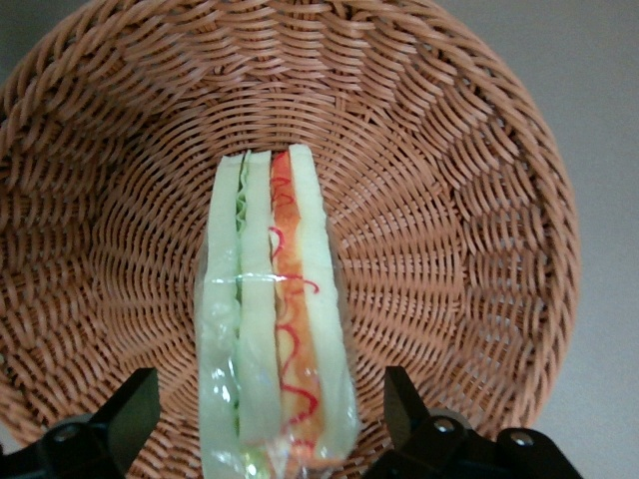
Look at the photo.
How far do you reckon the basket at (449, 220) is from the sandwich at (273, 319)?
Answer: roughly 13 cm
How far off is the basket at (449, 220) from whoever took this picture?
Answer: roughly 22 cm
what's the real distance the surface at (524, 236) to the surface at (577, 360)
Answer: roughly 11 cm
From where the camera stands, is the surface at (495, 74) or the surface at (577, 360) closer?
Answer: the surface at (495, 74)
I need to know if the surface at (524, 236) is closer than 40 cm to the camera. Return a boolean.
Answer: true
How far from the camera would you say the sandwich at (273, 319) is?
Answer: roughly 14 cm
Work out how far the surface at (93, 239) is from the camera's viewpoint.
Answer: roughly 22 cm
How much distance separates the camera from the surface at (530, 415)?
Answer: roughly 19 cm
